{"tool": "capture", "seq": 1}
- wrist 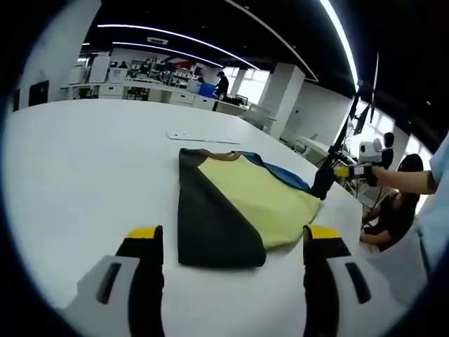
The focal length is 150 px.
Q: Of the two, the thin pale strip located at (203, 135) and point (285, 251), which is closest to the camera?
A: Point (285, 251)
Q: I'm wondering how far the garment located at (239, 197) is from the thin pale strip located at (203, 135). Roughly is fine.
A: Approx. 34 cm
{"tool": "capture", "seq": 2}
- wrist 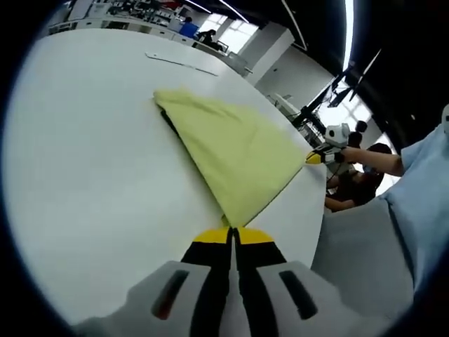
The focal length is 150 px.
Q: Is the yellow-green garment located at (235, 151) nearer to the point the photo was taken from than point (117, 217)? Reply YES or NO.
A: NO
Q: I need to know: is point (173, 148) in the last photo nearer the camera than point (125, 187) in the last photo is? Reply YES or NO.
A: NO
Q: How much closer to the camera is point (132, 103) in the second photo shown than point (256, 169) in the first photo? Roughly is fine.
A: 27 cm
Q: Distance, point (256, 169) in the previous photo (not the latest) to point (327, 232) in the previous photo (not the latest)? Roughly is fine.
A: Approx. 34 cm
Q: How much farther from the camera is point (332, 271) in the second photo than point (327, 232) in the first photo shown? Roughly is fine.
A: 7 cm
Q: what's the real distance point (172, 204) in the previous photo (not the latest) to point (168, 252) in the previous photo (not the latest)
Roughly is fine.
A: Approx. 8 cm
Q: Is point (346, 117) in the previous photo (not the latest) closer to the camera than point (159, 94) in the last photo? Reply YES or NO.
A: NO
